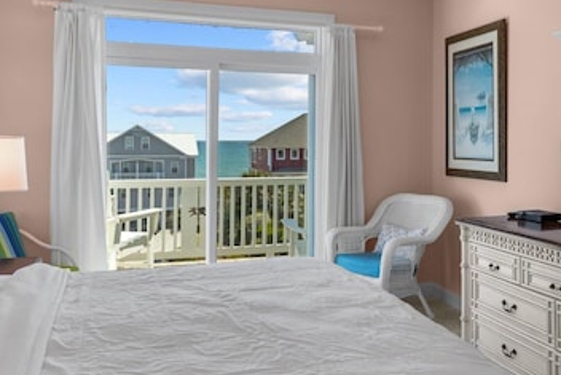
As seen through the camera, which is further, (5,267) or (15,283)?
(5,267)

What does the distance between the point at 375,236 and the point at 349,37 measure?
1.65 meters

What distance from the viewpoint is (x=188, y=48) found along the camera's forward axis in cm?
468

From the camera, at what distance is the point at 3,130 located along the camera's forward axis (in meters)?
4.40

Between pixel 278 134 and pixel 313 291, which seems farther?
pixel 278 134

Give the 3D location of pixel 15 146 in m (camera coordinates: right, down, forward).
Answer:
(-1.47, -0.24, 3.57)

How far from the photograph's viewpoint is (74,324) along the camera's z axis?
221cm

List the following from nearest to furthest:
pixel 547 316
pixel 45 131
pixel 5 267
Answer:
1. pixel 547 316
2. pixel 5 267
3. pixel 45 131

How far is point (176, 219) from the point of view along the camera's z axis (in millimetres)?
4888

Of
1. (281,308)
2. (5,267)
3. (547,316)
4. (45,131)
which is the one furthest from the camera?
(45,131)

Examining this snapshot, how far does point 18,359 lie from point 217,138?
126 inches

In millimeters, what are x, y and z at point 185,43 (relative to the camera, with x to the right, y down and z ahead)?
(-725, -1120, 4693)

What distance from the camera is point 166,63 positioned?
4.66 metres

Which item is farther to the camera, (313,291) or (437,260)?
(437,260)

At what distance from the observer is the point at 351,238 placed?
4789 millimetres

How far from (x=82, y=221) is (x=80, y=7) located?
1494mm

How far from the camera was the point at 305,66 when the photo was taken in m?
4.90

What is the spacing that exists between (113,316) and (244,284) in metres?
0.60

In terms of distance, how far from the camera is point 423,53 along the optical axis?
506cm

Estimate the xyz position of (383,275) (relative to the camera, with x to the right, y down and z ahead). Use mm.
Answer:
(714, 599, 4116)

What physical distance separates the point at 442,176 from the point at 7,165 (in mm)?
3215

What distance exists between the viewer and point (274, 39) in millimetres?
4841

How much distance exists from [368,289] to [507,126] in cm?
212
